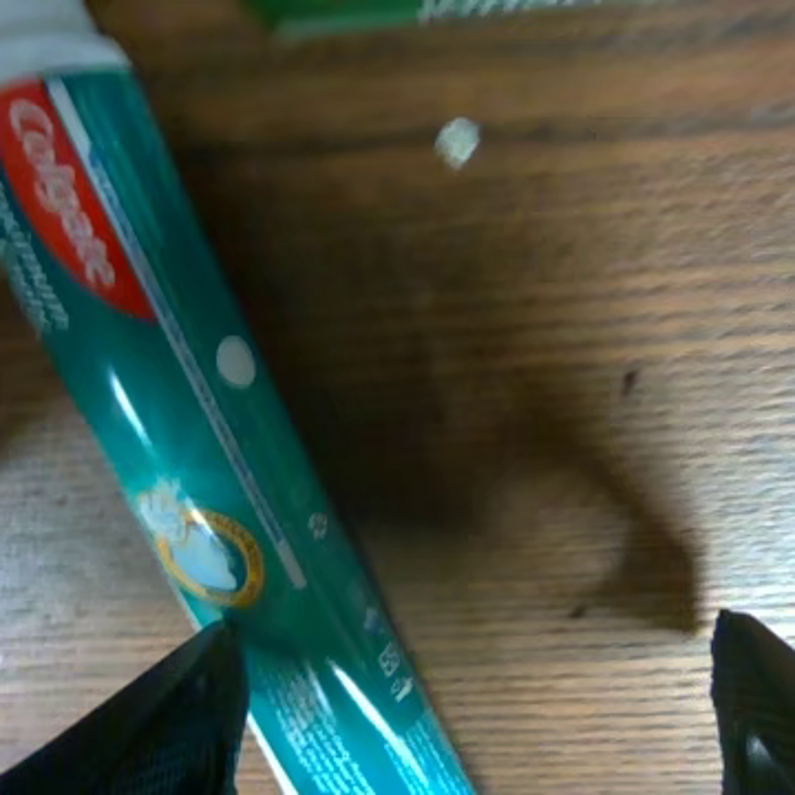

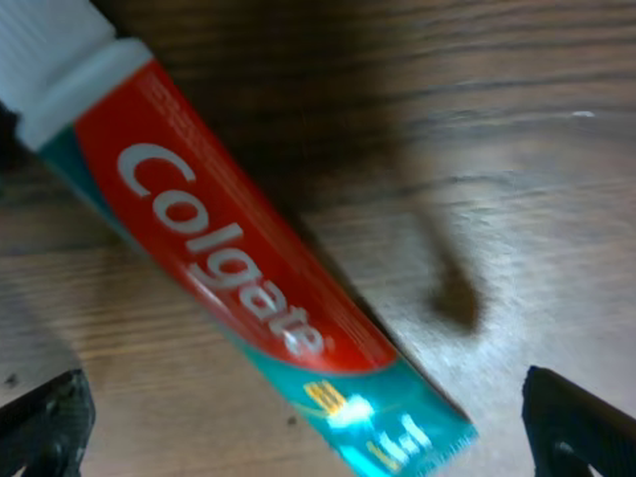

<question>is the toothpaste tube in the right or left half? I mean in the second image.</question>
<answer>Left</answer>
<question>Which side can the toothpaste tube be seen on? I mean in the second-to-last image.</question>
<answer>Left</answer>
